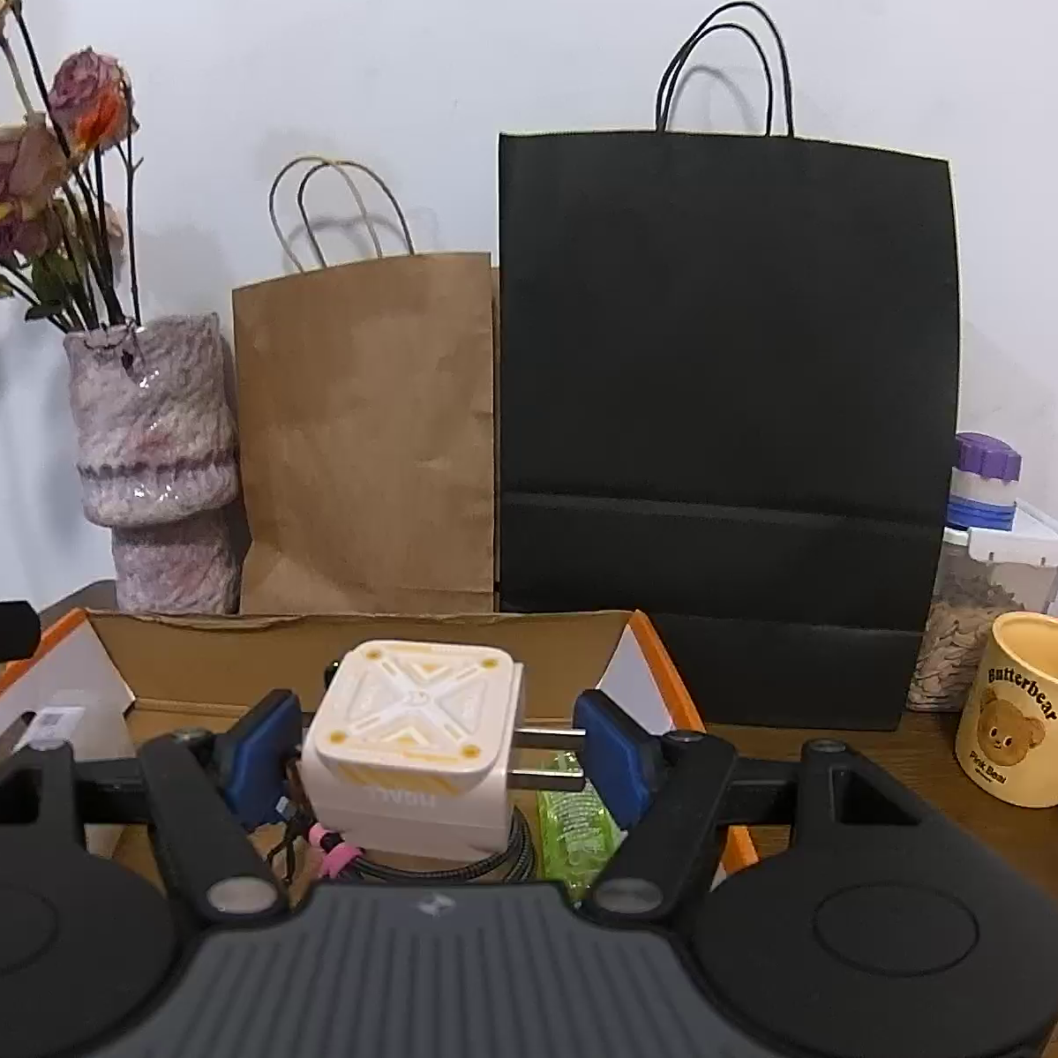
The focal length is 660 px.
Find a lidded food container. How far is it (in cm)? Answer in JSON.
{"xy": [983, 600], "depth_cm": 28.8}
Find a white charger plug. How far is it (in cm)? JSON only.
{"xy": [415, 736], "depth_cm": 11.8}
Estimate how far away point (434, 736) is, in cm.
11.7
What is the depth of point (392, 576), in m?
0.433
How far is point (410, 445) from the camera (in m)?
0.412
